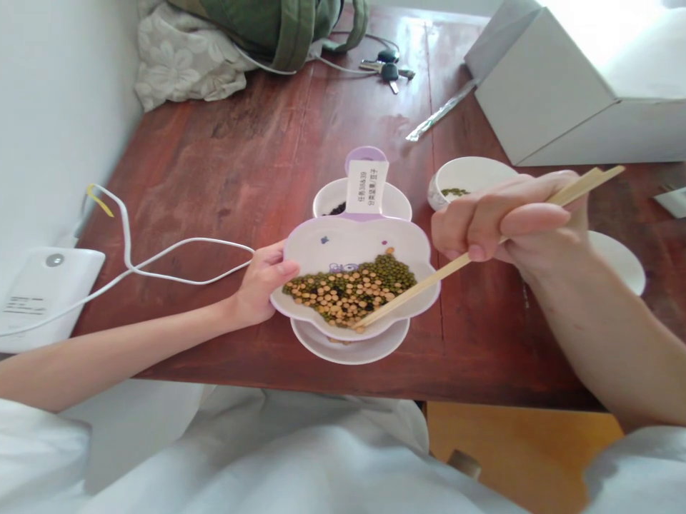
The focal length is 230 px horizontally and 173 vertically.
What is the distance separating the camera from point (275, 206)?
312mm

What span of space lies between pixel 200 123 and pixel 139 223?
0.24 metres

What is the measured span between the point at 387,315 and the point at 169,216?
0.32 m

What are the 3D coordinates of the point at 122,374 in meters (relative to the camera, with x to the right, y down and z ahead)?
(-0.216, 0.154, 0.197)

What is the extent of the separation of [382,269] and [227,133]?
36.8 centimetres

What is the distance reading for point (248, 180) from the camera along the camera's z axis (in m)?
0.32

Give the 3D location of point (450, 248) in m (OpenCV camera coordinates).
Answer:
(0.073, -0.007, 0.170)

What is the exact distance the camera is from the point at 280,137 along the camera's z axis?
350 mm

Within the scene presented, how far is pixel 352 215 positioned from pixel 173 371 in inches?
11.65

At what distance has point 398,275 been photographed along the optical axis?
0.761 ft

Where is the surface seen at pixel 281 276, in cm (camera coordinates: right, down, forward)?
(-4.5, 1.9, 16.0)

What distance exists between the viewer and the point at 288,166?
1.104 ft

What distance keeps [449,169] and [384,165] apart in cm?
18.1

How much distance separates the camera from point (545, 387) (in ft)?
1.02

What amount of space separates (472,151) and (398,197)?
0.773 ft

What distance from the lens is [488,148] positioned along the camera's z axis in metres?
0.42

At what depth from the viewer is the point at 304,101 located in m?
0.38

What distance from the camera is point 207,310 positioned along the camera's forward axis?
206mm
